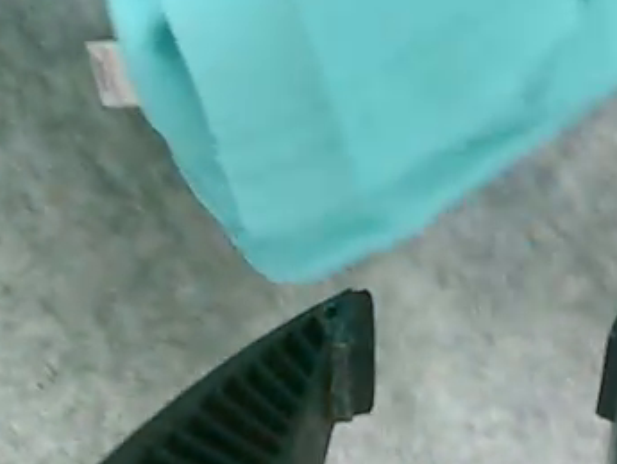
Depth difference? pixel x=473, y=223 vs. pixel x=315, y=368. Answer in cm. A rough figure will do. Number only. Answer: 7
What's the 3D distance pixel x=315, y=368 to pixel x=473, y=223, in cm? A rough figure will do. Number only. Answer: 8
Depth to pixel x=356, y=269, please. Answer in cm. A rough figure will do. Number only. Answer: 20
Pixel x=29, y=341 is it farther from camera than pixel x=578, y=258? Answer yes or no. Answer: yes
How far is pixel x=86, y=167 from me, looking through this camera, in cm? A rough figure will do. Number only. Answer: 19
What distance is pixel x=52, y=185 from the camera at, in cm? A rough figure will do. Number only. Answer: 19
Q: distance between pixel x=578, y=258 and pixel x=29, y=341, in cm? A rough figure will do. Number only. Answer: 14
